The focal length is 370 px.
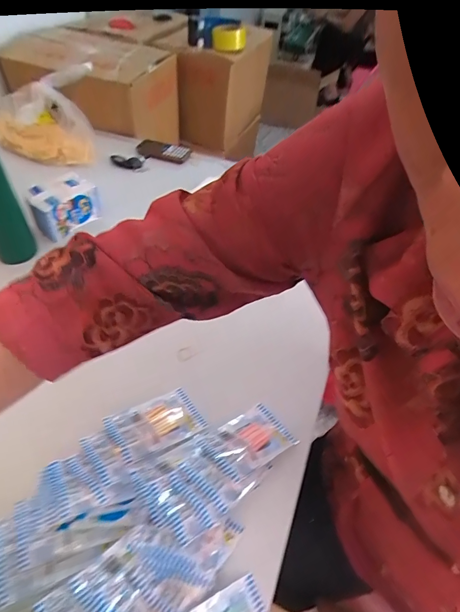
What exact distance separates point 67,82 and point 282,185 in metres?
1.281

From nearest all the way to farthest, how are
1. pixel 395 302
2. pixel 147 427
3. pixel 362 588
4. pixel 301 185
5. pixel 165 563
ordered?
pixel 395 302, pixel 301 185, pixel 165 563, pixel 147 427, pixel 362 588

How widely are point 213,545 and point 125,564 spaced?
0.080 metres

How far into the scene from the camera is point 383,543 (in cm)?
40.0

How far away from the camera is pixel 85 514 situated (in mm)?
350

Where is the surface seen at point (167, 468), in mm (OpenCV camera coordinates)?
(-66, 172, 388)

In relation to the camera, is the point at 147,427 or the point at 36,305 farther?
the point at 147,427

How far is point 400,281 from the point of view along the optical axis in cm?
19.9

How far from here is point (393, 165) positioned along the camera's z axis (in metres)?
0.196

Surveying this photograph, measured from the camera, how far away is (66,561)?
33.6 centimetres

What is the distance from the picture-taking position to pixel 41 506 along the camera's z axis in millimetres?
348

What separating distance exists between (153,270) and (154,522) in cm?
24.4

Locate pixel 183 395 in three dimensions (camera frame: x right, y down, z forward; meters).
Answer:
(-0.060, 0.116, 0.476)

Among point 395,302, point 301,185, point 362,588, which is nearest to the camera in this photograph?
point 395,302

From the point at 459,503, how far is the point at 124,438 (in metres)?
0.309

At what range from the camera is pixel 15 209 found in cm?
62.7

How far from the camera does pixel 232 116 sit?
127.3cm

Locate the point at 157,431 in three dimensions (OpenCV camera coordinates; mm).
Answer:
(-82, 143, 420)

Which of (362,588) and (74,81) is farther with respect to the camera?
(74,81)

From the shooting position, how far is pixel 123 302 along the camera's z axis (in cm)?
29.0

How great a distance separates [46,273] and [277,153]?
0.181m

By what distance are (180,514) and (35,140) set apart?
3.155 feet

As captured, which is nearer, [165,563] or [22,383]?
[22,383]
